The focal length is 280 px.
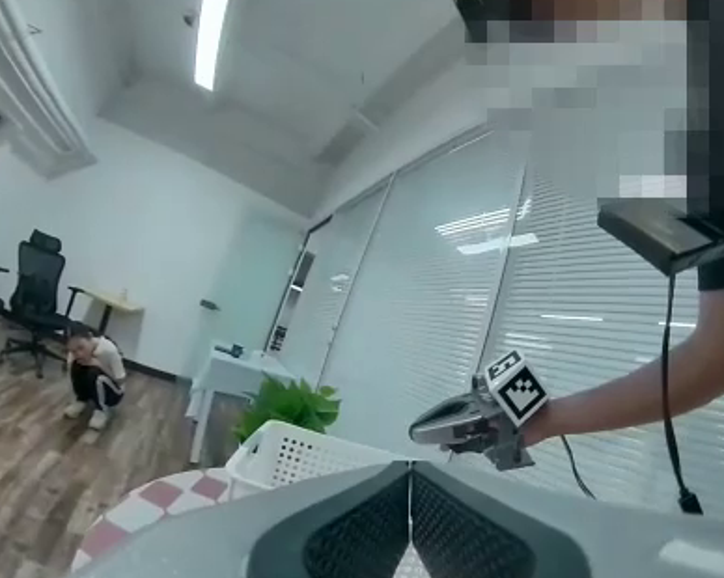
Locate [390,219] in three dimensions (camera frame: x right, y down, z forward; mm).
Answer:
(172, -439, 1744)

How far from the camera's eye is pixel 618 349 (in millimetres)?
458

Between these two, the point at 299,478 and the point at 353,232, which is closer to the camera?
the point at 299,478

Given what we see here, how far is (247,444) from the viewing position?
35.6 centimetres

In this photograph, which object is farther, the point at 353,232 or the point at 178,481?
the point at 353,232

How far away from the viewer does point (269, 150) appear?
3.585 meters

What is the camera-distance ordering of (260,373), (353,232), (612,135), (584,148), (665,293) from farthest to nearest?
(353,232) → (260,373) → (584,148) → (612,135) → (665,293)

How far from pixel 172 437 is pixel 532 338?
96.74 inches

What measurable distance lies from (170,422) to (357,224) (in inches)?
88.49

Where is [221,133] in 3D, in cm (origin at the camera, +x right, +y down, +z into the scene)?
(-179.8, -196.3, 329.1)

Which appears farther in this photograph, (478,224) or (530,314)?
(478,224)

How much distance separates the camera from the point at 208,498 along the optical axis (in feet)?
1.532

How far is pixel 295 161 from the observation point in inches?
147.55

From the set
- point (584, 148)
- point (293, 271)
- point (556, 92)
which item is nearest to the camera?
point (584, 148)

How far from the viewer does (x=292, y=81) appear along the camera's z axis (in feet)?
8.951

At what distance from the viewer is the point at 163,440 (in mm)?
1723

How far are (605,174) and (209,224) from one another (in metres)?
3.640

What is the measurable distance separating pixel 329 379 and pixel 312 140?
3.234 meters

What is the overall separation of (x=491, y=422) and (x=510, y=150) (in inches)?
46.56

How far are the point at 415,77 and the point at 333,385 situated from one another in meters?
2.714

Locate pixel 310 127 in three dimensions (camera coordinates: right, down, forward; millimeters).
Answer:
(-679, -2016, 3380)

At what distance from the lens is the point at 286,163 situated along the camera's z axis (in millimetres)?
3686

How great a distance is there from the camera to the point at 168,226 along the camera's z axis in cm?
302.7
